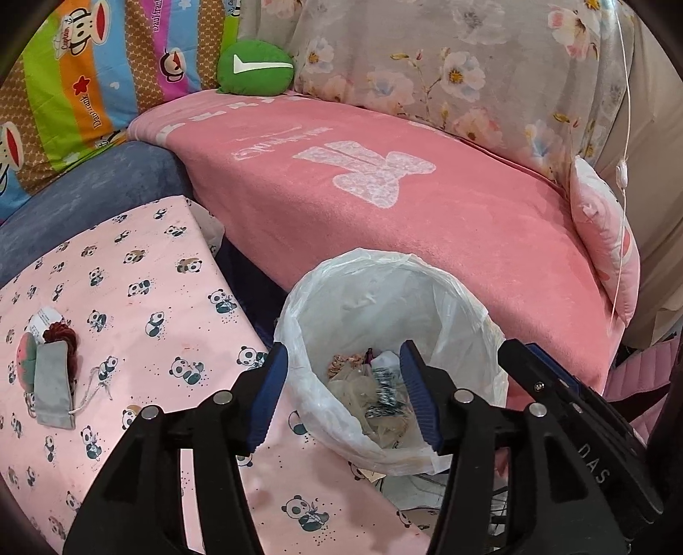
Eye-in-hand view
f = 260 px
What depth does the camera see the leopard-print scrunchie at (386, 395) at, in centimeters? About 38.4 cm.
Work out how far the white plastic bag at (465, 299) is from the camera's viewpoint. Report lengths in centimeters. About 30.9 cm.
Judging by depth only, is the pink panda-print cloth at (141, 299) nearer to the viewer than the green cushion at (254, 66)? Yes.
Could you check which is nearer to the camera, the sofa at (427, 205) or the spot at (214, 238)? The sofa at (427, 205).
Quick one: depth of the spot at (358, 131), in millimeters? About 619 mm.
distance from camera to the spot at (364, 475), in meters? About 0.178 m.
